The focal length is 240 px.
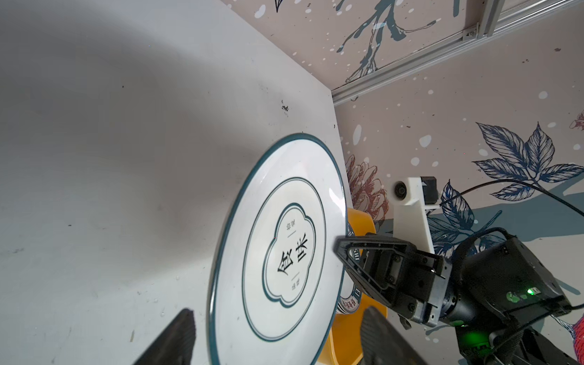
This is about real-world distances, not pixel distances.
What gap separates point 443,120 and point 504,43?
8.33 inches

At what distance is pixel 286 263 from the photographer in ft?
0.591

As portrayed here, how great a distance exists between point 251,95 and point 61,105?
0.896 ft

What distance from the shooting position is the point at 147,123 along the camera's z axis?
243 mm

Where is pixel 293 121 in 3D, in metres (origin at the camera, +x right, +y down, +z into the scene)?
(0.001, -0.128, 0.535)

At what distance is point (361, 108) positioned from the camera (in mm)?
832

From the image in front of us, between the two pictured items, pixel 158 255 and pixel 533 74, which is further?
pixel 533 74

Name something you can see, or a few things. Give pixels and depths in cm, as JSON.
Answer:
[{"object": "plate", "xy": [284, 254], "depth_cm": 17.9}]

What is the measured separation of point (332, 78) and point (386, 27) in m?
0.209

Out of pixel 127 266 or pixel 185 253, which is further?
pixel 185 253

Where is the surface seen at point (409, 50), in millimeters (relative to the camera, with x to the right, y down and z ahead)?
(338, -358, 711)

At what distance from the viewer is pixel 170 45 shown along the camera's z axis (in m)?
0.287

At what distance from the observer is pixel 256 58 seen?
45.4 cm

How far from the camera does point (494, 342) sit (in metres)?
0.277

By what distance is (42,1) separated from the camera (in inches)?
7.22

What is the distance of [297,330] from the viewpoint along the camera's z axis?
0.199 meters

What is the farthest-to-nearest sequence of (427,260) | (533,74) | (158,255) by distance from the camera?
1. (533,74)
2. (427,260)
3. (158,255)

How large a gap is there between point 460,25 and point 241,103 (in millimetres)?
639
